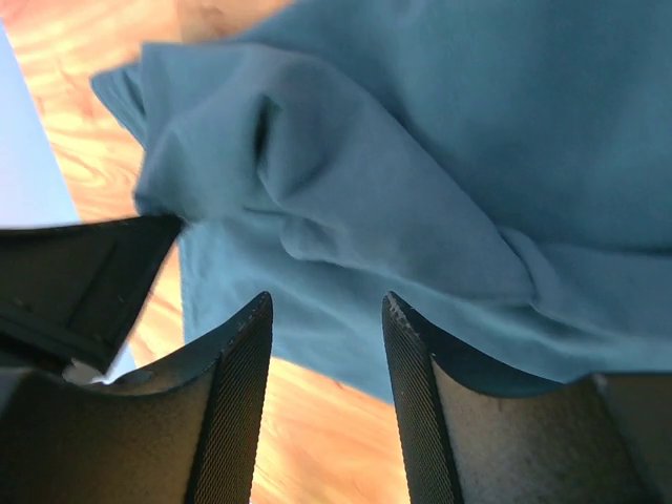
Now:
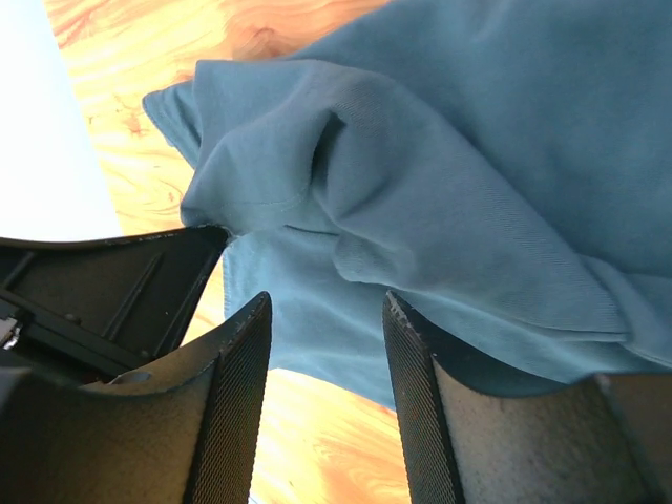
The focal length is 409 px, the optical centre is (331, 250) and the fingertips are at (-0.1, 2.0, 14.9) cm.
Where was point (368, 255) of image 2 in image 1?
[312, 233]
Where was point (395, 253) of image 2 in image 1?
[335, 231]
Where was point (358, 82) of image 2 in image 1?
[293, 67]
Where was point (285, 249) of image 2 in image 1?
[237, 230]
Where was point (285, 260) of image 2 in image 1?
[237, 241]
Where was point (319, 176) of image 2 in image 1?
[263, 159]
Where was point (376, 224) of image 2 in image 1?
[316, 203]
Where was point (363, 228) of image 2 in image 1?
[304, 208]
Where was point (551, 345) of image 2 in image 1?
[475, 311]
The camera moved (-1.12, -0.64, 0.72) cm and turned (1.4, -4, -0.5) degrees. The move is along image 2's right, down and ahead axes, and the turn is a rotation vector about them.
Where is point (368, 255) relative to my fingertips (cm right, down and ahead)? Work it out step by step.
Same point in image 1: (312, 233)
Lens distortion: small
Corrected for the turn = (312, 233) rotated by (-1.4, 4, 0.5) degrees = (341, 243)
Parallax in x = 341 − 368 = -27 px
Pixels from centre = 341 − 331 = 10 px
Depth = (focal length × move right − pixels from centre × move ahead) / parallax = (409 × (-1.12) − 10 × 0.72) / (-27) = (-458.08 − 7.2) / (-27) = -465.28 / (-27) = 17.2 cm
Right of the camera = (x − centre x) × depth / focal length = (368 − 331) × 17.2 / 409 = 1.6 cm
Down from the camera = (y − centre y) × depth / focal length = (255 − 250) × 17.2 / 409 = 0.2 cm
Offset = (right, down, depth) − fingertips = (1.6, 0.2, 17.2) − (-0.1, 2.0, 14.9) = (1.7, -1.8, 2.3) cm
Between the fingers? no
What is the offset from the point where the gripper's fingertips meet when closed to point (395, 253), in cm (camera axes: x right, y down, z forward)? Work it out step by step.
Same point in image 1: (335, 231)
Lens distortion: small
Corrected for the turn = (335, 231) rotated by (-1.4, 4, 0.5) degrees = (364, 241)
Parallax in x = 364 − 395 = -31 px
Pixels from centre = 364 − 331 = 33 px
Depth = (focal length × move right − pixels from centre × move ahead) / parallax = (409 × (-1.12) − 33 × 0.72) / (-31) = (-458.08 − 23.76) / (-31) = -481.84 / (-31) = 15.5 cm
Right of the camera = (x − centre x) × depth / focal length = (395 − 331) × 15.5 / 409 = 2.4 cm
Down from the camera = (y − centre y) × depth / focal length = (253 − 250) × 15.5 / 409 = 0.1 cm
Offset = (right, down, depth) − fingertips = (2.4, 0.1, 15.5) − (-0.1, 2.0, 14.9) = (2.5, -1.9, 0.6) cm
Between the fingers? no
